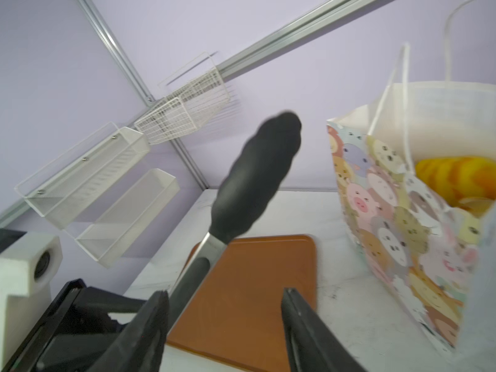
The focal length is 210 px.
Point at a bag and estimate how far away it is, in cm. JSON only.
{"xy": [446, 260], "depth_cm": 18.2}
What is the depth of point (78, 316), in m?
0.181
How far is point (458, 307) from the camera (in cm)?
19.8
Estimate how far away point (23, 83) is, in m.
0.564
